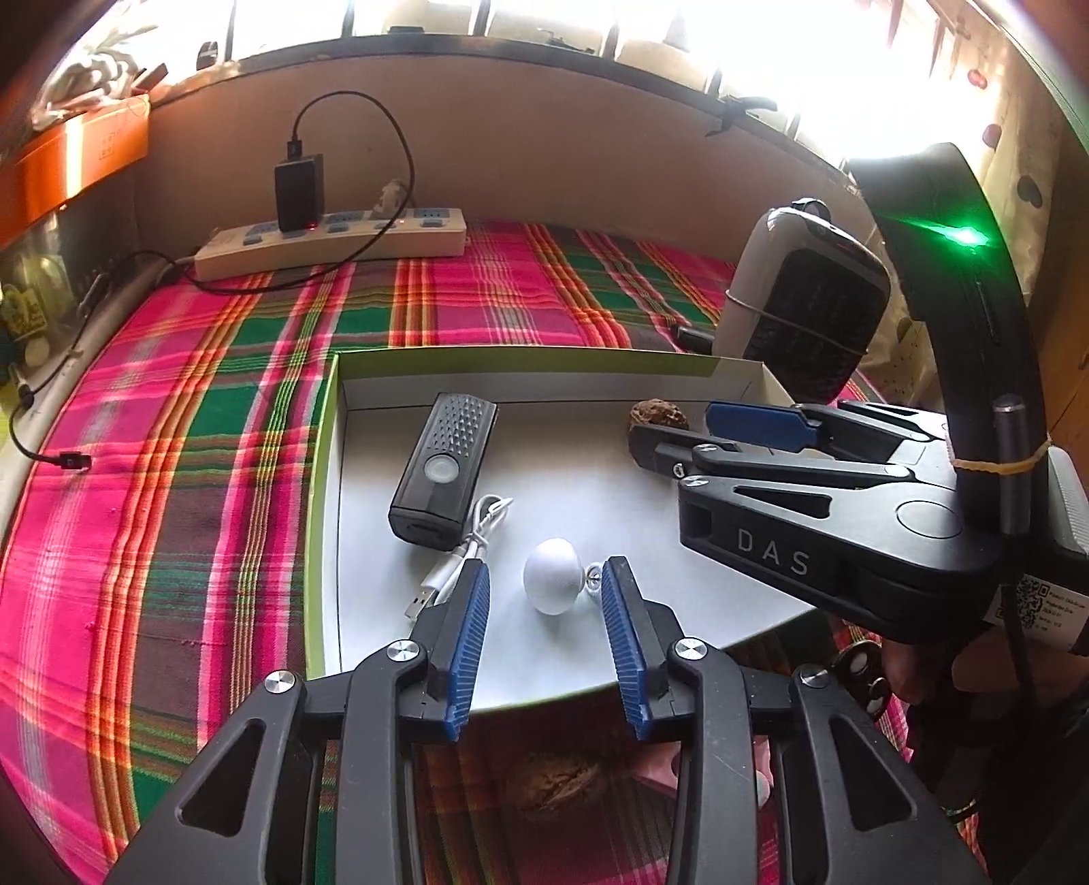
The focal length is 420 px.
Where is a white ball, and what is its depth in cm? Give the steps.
Pixel: (553, 576)
Edges: (540, 544), (566, 611)
Span in the image = √((566 − 540)² + (611 − 544)²) = 72 px
Actual span ≈ 2.4 cm
Depth = focal length × actual span / span in the image = 420 × 2.4 / 72 = 14.0 cm
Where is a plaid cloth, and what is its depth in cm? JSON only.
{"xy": [194, 367], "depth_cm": 18.8}
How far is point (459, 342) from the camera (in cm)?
24.0
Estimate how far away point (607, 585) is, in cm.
10.9
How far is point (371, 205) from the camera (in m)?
0.36
